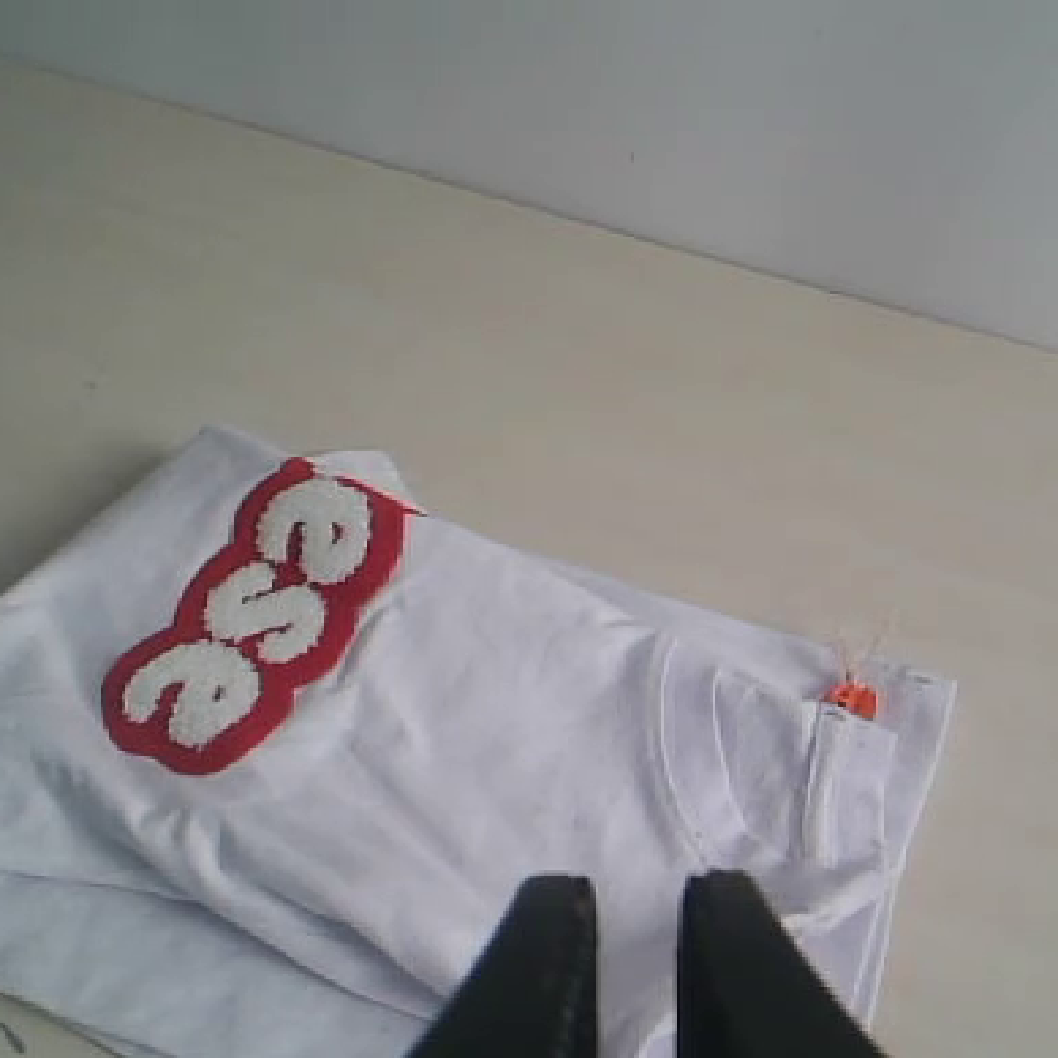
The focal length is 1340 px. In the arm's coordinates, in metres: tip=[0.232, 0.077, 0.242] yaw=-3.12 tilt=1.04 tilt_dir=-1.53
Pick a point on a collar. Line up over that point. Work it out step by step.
Collar: pixel (760, 762)
Going straight down, the gripper lands: below the image
Offset right in the image ≈ 0.040 m
Offset up in the image ≈ 0.187 m
Image right, in the arm's axes = (cos(yaw), sin(yaw)) = (cos(-3.12), sin(-3.12)) = (-1.000, -0.022)
Image up, in the arm's axes = (-sin(yaw), cos(yaw)) = (0.022, -1.000)
Move = offset right × image right + offset up × image up = 0.040 × (-1.000, -0.022) + 0.187 × (0.022, -1.000) = (-0.036, -0.188) m
Target = tip + move = (0.232, 0.077) + (-0.036, -0.188) = (0.196, -0.111) m
Distance to move = √((-0.036)² + (-0.188)²) = 0.191 m
Already lined up (within 0.02 m)? 0.191 ≥ 0.02, so no
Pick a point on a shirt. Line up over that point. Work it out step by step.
Shirt: pixel (496, 735)
Going straight down, the gripper lands: below the image
Offset right in the image ≈ -0.048 m
Offset up in the image ≈ 0.199 m
Image right, in the arm's axes = (cos(yaw), sin(yaw)) = (cos(-3.12), sin(-3.12)) = (-1.000, -0.022)
Image up, in the arm's axes = (-sin(yaw), cos(yaw)) = (0.022, -1.000)
Move = offset right × image right + offset up × image up = -0.048 × (-1.000, -0.022) + 0.199 × (0.022, -1.000) = (0.052, -0.198) m
Target = tip + move = (0.232, 0.077) + (0.052, -0.198) = (0.284, -0.121) m
Distance to move = √(0.052² + (-0.198)²) = 0.205 m
Already lined up (within 0.02 m)? 0.205 ≥ 0.02, so no
